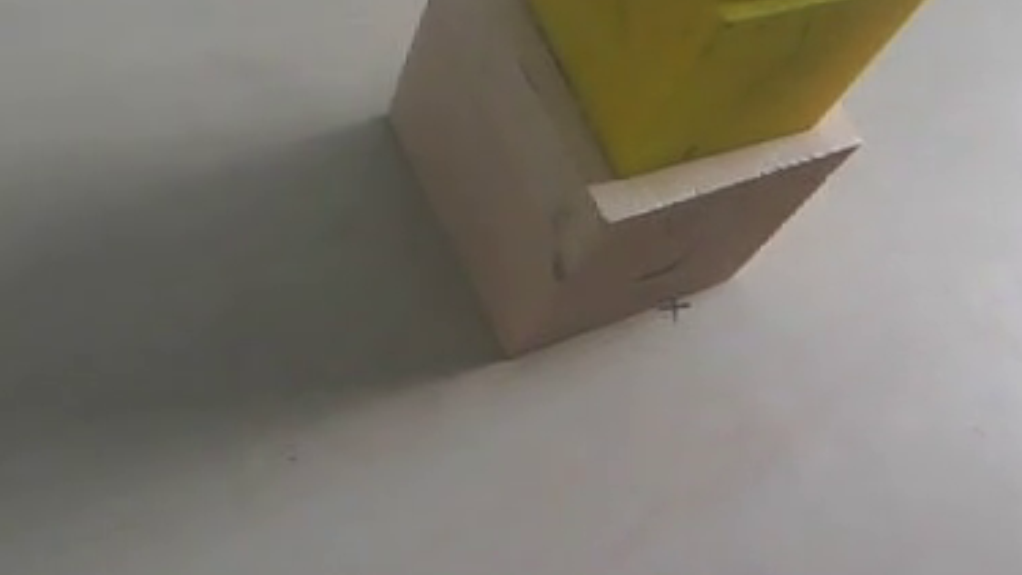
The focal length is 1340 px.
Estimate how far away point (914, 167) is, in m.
0.453
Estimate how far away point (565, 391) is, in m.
0.367
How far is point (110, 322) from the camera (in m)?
0.325
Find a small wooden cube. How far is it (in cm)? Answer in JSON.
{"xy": [568, 246], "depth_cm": 31.5}
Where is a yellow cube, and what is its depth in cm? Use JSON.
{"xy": [682, 64], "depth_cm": 27.2}
